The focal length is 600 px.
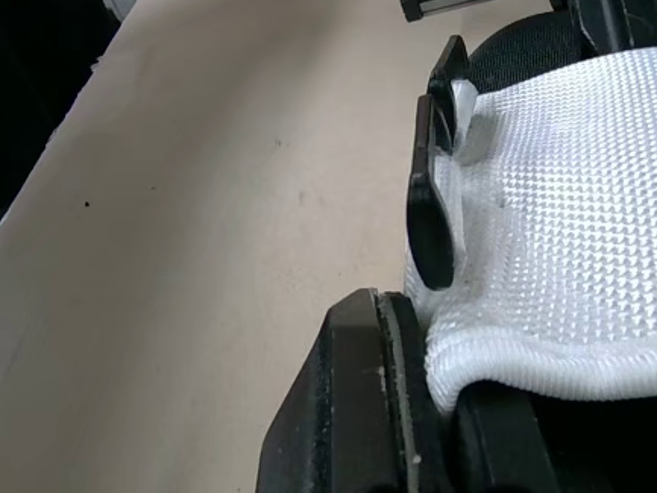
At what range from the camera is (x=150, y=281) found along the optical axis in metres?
0.124

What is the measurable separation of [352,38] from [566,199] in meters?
0.099

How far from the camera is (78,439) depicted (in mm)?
103

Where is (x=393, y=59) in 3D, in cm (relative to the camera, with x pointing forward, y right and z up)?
(15.4, 1.7, 4.8)

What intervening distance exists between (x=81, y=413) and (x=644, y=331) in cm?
9.1

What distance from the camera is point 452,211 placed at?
0.084 metres

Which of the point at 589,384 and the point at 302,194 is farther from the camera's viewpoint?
the point at 302,194

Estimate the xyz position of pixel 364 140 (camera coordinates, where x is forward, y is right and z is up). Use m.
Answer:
(0.139, 0.008, 0.025)

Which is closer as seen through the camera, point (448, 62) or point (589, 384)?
point (589, 384)

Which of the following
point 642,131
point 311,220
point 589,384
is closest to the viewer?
point 589,384

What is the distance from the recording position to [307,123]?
0.484ft

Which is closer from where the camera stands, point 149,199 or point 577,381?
point 577,381

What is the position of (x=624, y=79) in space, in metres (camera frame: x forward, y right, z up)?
(0.097, 0.049, 0.028)

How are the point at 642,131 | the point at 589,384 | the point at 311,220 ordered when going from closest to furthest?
the point at 589,384 → the point at 642,131 → the point at 311,220

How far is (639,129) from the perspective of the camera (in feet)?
0.287

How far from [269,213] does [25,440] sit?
0.062m

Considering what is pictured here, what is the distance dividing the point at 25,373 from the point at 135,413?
0.085ft

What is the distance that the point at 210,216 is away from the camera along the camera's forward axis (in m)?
0.133

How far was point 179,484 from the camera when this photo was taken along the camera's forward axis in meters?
0.095

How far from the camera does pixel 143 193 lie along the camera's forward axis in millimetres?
142

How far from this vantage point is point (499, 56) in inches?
5.50

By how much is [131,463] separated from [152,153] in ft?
0.260
